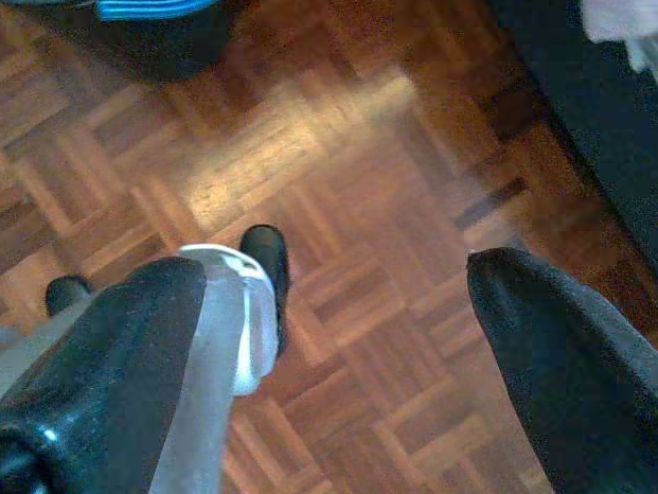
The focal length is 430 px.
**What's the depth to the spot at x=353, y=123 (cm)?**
about 63.4 centimetres

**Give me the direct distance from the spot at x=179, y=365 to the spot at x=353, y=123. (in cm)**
about 58.8 centimetres

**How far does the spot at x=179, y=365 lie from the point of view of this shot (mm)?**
about 88 millimetres

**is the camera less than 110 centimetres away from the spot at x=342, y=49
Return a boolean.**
true

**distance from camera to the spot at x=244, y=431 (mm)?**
about 655 millimetres

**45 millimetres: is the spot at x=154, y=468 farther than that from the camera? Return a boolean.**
true

